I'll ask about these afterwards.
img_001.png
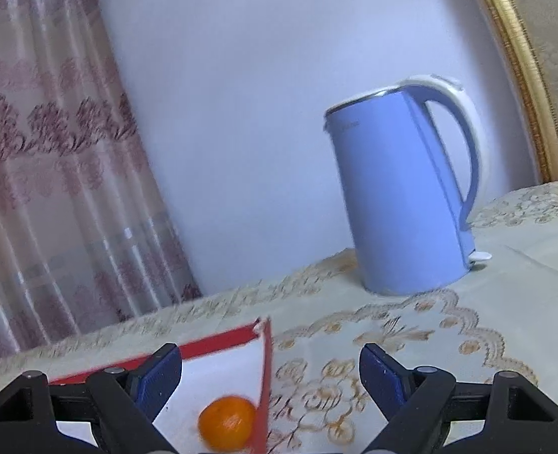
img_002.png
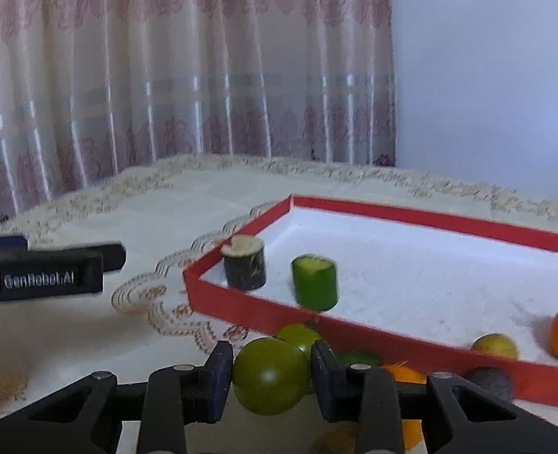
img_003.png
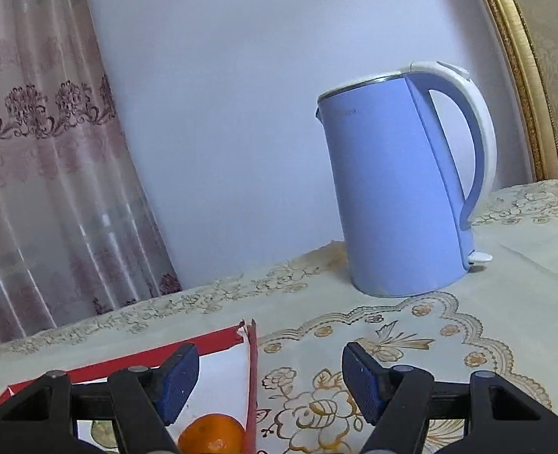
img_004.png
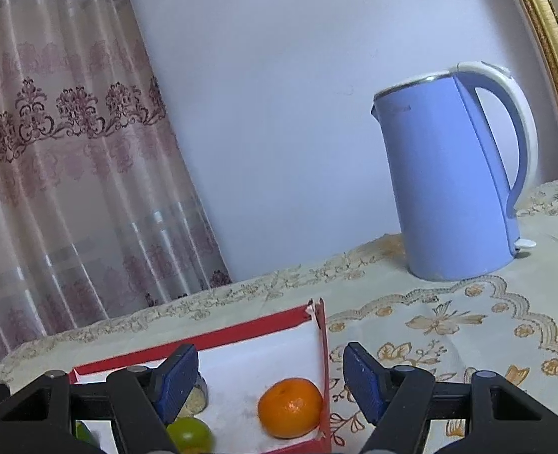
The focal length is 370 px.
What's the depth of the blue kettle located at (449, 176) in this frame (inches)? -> 14.7
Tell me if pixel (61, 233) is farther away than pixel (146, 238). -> Nope.
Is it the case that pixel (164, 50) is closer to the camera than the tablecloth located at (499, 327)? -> Nope.
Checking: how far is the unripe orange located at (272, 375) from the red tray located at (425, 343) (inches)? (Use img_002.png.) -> 4.1
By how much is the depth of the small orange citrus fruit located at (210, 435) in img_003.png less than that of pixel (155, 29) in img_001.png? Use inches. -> 39.1
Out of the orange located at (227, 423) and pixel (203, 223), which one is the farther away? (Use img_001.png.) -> pixel (203, 223)
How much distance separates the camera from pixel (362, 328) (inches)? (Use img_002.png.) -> 8.0
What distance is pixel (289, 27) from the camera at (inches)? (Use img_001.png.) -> 38.7
